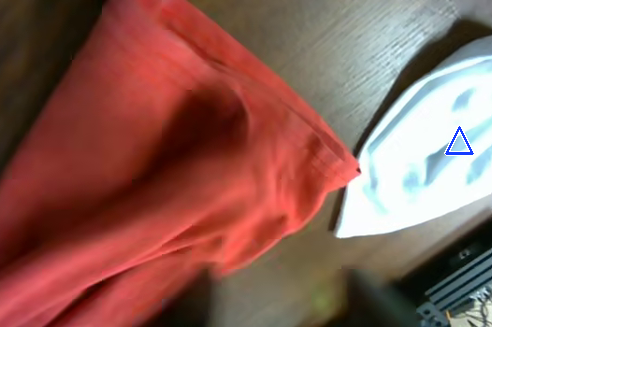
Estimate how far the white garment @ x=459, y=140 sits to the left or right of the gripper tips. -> Right 12.4 cm
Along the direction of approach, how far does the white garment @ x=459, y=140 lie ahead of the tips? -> 12.6 cm
